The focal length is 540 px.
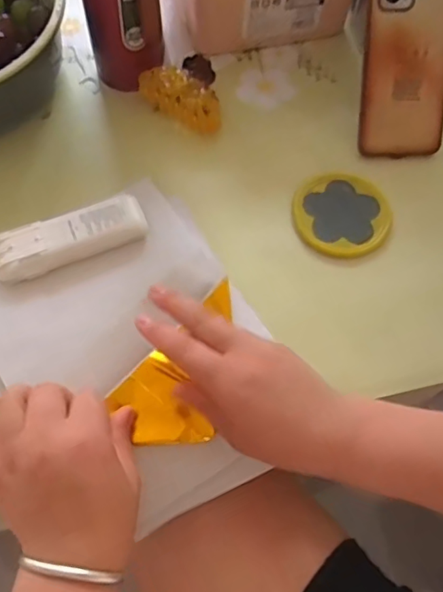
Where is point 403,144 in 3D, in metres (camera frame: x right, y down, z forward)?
(0.165, -0.137, 0.506)

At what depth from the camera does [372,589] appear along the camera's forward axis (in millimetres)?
462

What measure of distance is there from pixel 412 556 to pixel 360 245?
1.957 feet

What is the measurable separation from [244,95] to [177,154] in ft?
0.322

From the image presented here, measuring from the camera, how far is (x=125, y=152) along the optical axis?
51.1 centimetres

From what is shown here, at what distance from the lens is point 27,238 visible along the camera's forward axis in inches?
17.25

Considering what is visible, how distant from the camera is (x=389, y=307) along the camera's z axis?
457 mm

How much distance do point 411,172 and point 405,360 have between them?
0.179 metres

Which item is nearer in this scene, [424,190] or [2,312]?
[2,312]

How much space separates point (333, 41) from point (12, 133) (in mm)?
338

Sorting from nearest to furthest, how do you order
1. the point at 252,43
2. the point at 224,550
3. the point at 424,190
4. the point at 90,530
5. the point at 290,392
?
the point at 90,530
the point at 290,392
the point at 224,550
the point at 424,190
the point at 252,43

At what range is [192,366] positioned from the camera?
1.102 feet

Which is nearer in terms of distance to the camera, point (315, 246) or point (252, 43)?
point (315, 246)

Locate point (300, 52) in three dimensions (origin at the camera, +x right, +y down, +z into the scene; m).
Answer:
(0.080, -0.246, 0.571)

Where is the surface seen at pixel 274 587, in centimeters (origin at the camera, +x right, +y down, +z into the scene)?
(3.9, 21.4, 38.4)

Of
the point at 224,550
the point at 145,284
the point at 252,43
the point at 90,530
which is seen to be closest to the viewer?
the point at 90,530

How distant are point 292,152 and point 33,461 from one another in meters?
0.358

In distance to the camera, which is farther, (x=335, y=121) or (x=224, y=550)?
(x=335, y=121)

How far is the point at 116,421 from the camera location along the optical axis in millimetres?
363

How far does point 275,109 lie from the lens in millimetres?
540

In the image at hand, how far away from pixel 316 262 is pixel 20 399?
26.1 centimetres

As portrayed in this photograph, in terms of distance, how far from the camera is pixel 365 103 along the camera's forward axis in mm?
504

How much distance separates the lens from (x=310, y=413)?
331 millimetres
